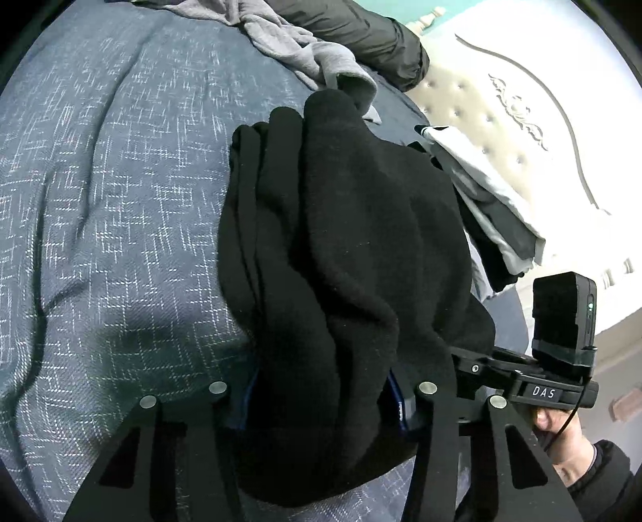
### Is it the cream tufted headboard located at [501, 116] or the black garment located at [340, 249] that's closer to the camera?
black garment

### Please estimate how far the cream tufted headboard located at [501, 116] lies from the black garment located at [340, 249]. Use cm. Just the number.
99.6

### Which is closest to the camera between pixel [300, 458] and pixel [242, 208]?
pixel [300, 458]

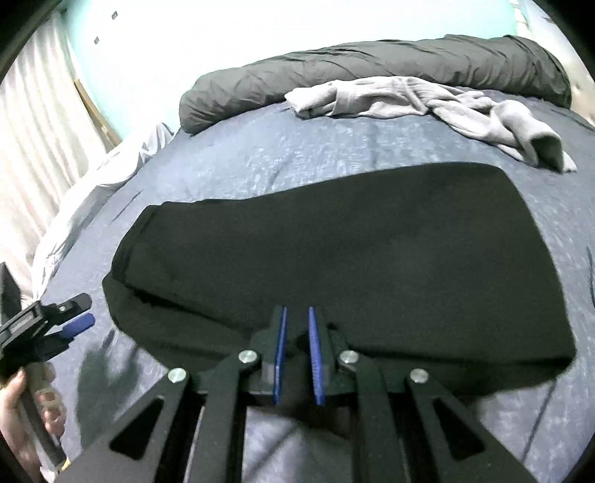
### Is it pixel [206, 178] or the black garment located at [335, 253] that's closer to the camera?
black garment located at [335, 253]

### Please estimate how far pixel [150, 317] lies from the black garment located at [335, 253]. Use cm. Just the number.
18.7

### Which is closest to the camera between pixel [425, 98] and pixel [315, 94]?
pixel [425, 98]

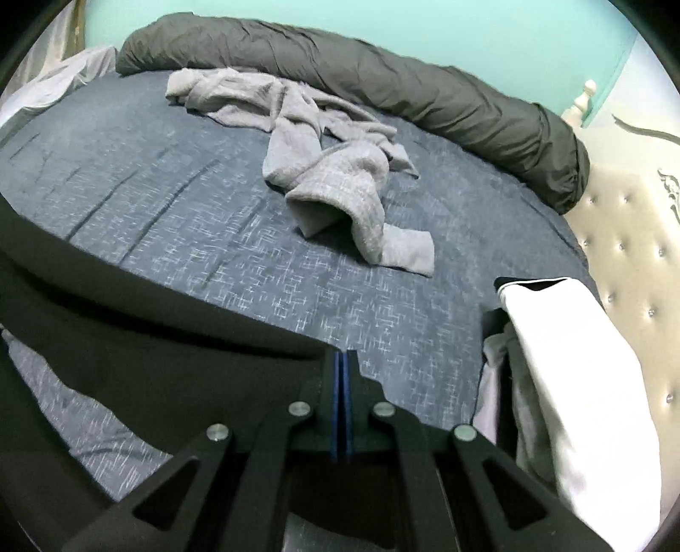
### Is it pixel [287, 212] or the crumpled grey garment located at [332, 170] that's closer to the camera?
crumpled grey garment located at [332, 170]

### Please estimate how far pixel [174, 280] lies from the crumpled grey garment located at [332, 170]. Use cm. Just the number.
19.2

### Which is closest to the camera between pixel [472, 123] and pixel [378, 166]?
pixel [378, 166]

